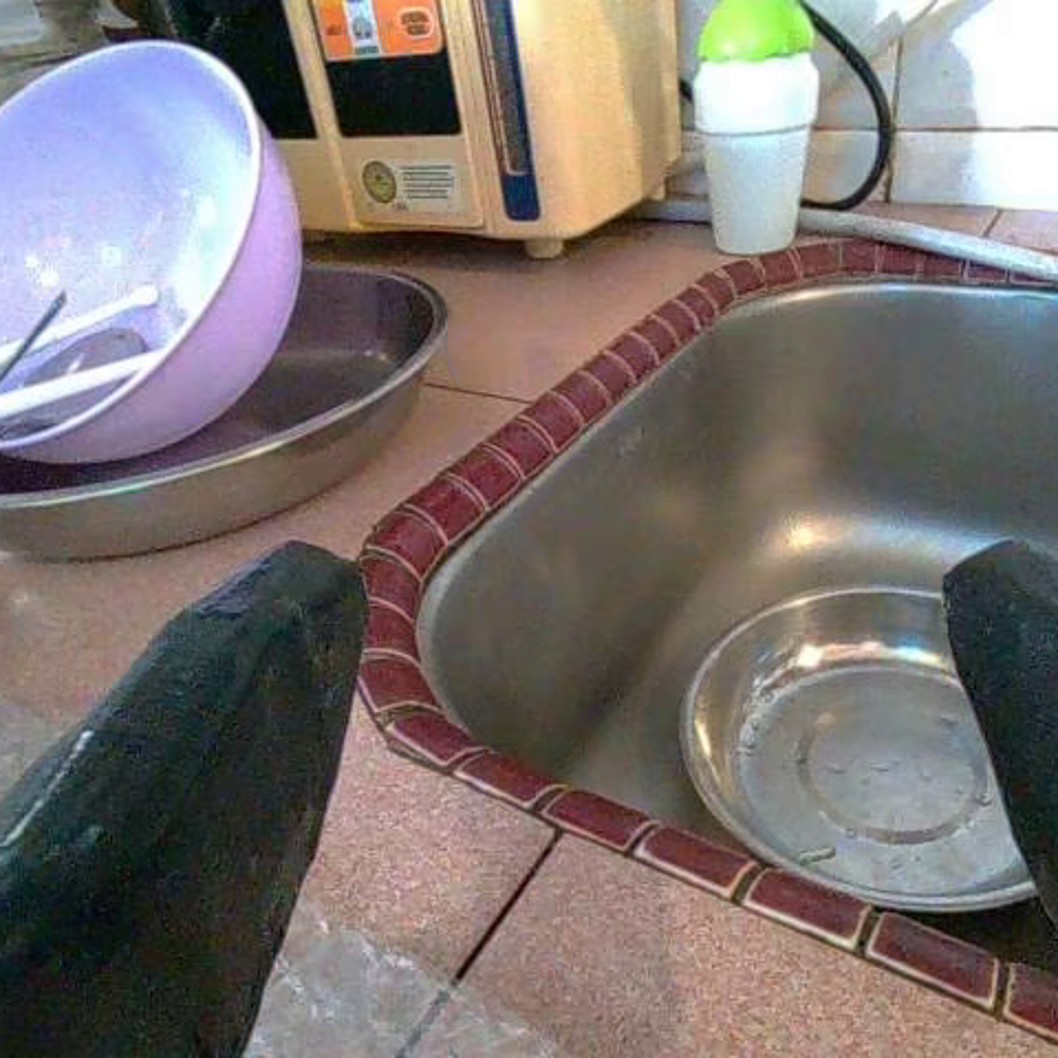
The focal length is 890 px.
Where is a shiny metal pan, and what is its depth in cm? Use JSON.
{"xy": [214, 430], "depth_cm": 29.5}
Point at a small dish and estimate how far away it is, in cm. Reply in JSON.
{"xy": [854, 761], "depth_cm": 34.5}
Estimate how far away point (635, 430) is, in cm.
33.7
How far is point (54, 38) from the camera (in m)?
0.353
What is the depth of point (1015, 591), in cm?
8.6
